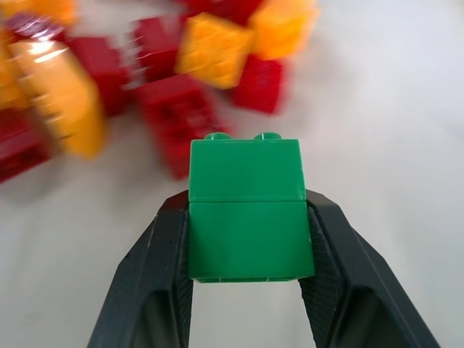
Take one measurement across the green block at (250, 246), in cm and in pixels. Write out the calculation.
Real size ≈ 2.0 cm
Edge pixels: (250, 202), (251, 280)
Size in pixels = √((251 - 250)² + (280 - 202)²) = 78 px
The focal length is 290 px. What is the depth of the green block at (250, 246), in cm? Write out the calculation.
Depth = focal length · real size / size in pixels = 290 · 2.0 / 78 = 7.4 cm
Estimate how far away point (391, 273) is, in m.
0.061
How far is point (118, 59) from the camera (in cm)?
14.9
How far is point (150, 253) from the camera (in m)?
0.064
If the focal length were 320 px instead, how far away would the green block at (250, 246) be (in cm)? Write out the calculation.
Depth = focal length · real size / size in pixels = 320 · 2.0 / 78 = 8.2 cm
